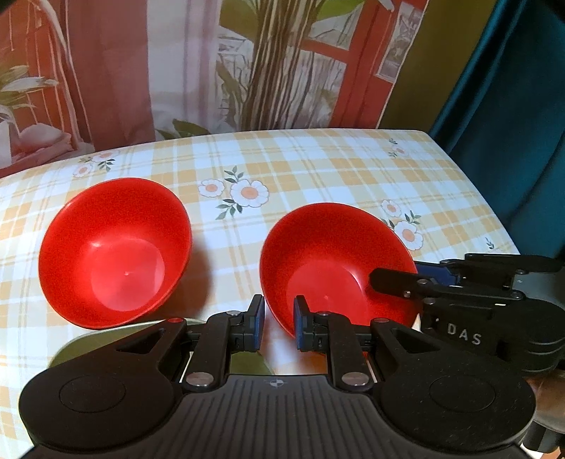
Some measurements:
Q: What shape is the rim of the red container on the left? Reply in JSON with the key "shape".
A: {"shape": "round"}
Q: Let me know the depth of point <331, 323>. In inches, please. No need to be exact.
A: About 4 inches
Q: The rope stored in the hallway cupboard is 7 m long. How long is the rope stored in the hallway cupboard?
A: The rope in the hallway cupboard is 7 m long.
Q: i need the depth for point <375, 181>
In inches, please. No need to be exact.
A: About 11 inches
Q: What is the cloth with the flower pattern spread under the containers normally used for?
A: It is normally used to cover and protect a table.
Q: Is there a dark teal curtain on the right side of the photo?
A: Yes, a dark teal curtain hangs on the right side.
